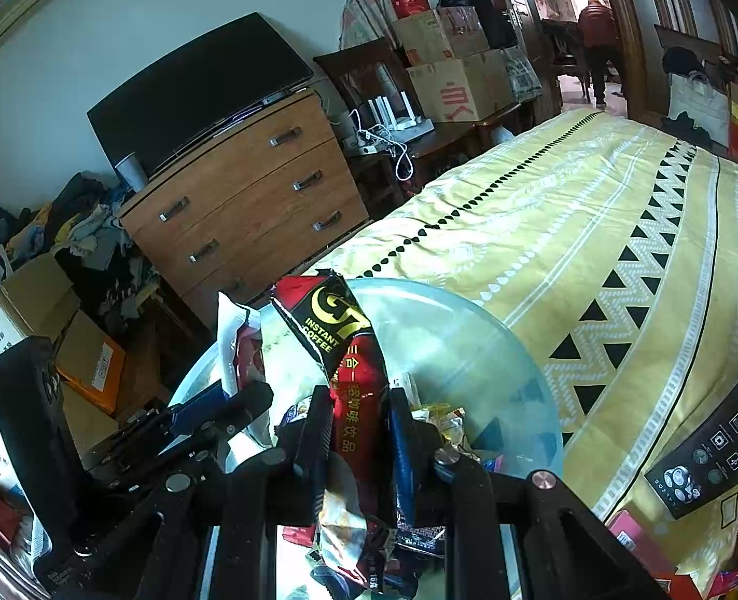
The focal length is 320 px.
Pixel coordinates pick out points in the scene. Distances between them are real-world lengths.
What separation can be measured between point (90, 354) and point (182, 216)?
51.7 centimetres

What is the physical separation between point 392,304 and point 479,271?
0.197m

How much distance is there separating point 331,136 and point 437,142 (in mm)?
470

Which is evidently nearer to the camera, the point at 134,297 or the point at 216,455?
the point at 216,455

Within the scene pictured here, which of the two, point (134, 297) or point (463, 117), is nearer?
point (134, 297)

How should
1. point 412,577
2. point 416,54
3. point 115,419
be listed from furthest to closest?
1. point 416,54
2. point 115,419
3. point 412,577

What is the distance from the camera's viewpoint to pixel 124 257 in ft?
2.816

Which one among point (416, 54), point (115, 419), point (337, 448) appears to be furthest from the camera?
point (416, 54)

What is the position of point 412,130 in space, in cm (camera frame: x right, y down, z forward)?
(18.9, -73.6, 123.1)

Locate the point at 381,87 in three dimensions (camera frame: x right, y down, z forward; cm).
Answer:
(7.1, -104.9, 132.2)

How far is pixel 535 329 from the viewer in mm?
353

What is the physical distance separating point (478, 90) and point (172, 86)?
1.286 meters

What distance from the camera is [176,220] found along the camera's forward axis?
856 millimetres

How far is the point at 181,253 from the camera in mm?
910

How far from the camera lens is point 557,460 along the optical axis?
156mm

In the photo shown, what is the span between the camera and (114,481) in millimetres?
90

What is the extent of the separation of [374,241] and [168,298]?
0.855m

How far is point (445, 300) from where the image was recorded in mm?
280

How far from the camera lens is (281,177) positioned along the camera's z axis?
987 millimetres

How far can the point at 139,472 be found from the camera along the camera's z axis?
0.325 ft

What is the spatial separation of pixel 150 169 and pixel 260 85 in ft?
1.674

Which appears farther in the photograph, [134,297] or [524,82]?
[524,82]

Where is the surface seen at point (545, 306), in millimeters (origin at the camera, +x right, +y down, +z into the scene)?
(229, 6, 369)
